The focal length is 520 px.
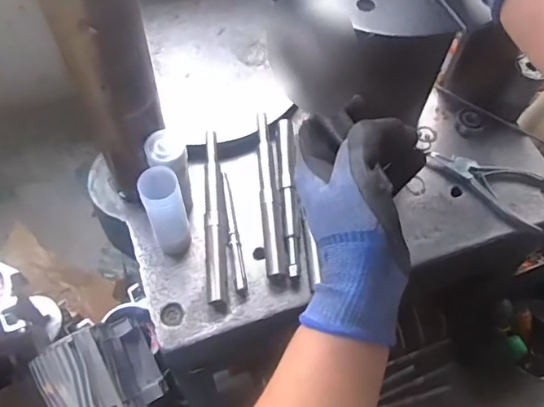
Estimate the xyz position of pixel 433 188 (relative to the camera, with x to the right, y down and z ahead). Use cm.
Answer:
(17.5, -1.6, 56.0)

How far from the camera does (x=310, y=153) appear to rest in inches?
15.07

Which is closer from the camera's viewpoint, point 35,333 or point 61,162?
point 35,333

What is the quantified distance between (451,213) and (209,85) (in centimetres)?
30.6

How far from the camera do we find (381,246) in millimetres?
334

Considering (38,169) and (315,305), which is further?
(38,169)

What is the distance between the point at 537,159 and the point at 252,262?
1.112 feet

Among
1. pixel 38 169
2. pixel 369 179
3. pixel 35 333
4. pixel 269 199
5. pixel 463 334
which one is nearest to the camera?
pixel 369 179

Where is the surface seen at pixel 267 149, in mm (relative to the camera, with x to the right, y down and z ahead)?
(-5, -57, 544)

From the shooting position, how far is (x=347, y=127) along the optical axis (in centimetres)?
37.9

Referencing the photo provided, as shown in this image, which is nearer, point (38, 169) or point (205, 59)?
point (205, 59)

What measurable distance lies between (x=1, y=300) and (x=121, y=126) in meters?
0.36

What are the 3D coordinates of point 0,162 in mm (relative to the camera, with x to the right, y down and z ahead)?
(-555, -84, 1057)

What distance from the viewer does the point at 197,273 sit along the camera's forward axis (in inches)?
19.74

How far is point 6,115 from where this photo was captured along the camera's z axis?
1043 millimetres

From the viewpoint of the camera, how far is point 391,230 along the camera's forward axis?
1.109ft

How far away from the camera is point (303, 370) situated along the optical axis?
0.33 metres

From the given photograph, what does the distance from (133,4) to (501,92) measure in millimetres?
441

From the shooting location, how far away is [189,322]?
47.9cm

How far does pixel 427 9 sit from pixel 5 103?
89.8cm

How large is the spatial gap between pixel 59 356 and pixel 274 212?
14.05 inches

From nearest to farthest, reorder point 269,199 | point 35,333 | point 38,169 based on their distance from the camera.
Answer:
point 269,199
point 35,333
point 38,169

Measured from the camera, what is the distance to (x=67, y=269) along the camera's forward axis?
3.074ft
